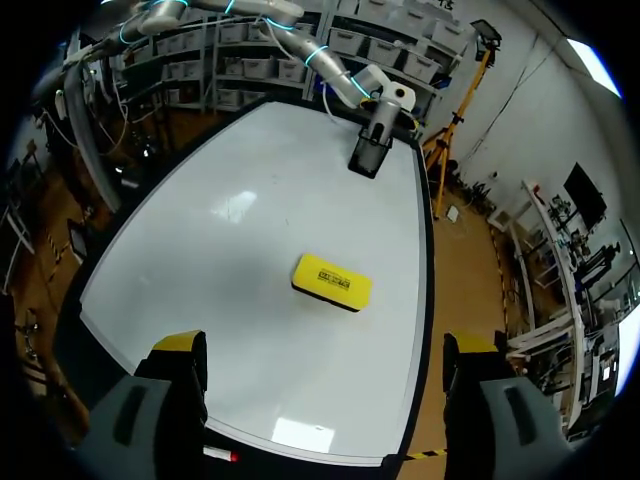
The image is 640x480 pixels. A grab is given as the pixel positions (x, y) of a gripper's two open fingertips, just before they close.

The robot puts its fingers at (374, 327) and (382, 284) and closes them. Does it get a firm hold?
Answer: No

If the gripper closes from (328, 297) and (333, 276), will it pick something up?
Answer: No

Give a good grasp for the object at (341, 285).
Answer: [[331, 315], [345, 266]]

